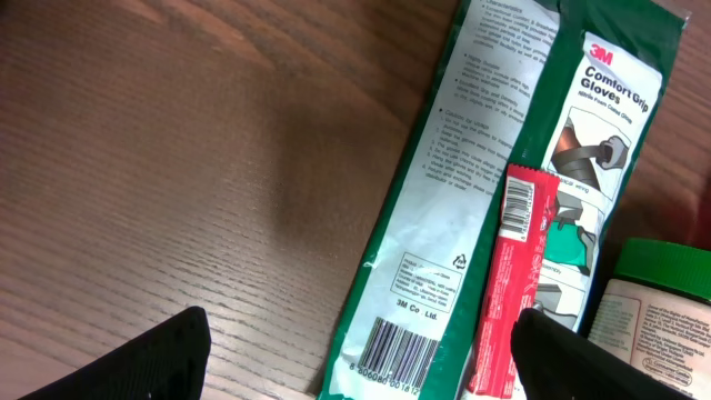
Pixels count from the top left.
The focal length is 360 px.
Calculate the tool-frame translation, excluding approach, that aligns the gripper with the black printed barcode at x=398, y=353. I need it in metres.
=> Right 0.022 meters and down 0.085 meters
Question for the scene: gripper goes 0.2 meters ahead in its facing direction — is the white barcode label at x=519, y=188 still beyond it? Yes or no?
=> No
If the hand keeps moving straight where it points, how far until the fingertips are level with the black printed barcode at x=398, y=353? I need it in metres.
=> About 0.065 meters
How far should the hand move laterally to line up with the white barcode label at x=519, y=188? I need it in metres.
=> Right 0.087 meters
